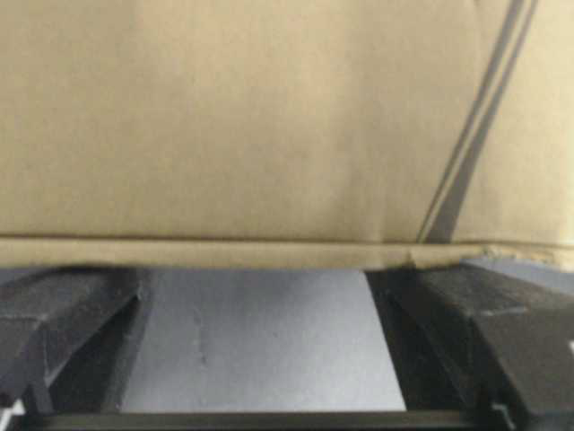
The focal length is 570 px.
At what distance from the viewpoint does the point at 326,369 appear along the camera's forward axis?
160mm

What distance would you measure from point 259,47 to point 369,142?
0.03 m

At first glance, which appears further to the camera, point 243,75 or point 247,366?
point 247,366

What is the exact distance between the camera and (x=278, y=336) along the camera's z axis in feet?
0.52

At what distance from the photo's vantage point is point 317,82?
108 millimetres

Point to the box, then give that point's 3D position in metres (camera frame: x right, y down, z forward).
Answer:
(269, 117), at (-0.001, -0.018, 0.108)

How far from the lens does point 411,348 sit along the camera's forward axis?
0.12 meters

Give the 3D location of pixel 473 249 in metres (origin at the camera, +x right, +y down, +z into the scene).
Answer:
(0.039, 0.007, 0.113)

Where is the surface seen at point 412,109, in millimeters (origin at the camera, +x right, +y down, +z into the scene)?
(26, -20, 110)

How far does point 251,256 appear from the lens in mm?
109

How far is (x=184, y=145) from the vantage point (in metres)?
0.11

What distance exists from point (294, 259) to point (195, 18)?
49 mm

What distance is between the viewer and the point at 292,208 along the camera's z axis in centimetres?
11.1

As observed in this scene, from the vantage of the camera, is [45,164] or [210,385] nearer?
[45,164]

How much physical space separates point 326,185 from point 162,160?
3.2cm

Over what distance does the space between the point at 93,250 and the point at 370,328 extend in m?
0.08

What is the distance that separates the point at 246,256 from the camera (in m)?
0.11
